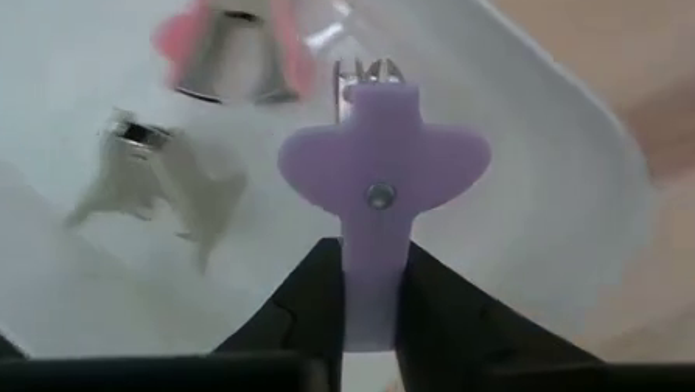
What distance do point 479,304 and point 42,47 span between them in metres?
0.162

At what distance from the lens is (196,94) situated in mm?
150

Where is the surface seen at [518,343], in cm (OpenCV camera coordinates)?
(2.1, 1.8, 6.5)

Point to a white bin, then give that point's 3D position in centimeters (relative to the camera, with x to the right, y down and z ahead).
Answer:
[557, 134], at (7.1, -2.1, 17.3)

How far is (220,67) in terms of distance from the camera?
0.152 metres

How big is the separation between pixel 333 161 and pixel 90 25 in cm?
12.6

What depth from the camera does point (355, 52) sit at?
0.166 metres

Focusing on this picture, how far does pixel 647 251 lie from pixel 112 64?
194mm

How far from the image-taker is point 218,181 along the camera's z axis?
17.0 centimetres

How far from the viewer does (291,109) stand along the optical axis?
6.62 inches

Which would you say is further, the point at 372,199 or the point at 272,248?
the point at 272,248

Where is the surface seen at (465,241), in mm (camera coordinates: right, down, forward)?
(41, 16, 179)

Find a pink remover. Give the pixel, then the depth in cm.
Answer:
[229,25], 15.0 cm

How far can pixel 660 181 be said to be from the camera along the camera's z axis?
0.573ft

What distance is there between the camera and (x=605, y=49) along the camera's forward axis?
0.167 metres

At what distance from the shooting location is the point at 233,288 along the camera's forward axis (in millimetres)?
179

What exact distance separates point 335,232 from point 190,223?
0.169ft

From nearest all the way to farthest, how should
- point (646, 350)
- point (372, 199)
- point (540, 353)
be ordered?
point (540, 353) < point (372, 199) < point (646, 350)

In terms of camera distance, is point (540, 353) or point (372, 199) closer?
point (540, 353)
